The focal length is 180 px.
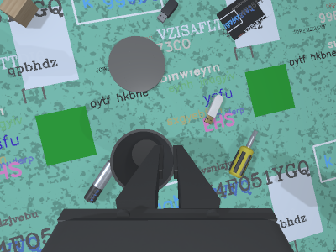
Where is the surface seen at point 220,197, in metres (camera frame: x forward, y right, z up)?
(0.303, 0.088, -0.120)

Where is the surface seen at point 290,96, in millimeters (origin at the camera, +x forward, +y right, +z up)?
(323, 215, 51)

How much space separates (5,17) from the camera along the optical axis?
29.2 centimetres

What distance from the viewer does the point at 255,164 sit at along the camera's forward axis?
0.311 m

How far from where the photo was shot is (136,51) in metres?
0.301

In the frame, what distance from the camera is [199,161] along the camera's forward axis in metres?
0.304

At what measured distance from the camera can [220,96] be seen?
305mm

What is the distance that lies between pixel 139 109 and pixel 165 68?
0.263ft

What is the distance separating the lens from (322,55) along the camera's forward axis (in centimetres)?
33.2

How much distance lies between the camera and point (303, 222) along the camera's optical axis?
1.024 ft

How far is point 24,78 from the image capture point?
28.9 cm

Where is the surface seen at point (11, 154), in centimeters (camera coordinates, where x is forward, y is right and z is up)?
(28.2, -23.7, -4.3)

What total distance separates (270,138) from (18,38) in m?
0.434

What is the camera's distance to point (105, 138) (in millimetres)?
294

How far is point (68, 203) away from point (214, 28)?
370mm
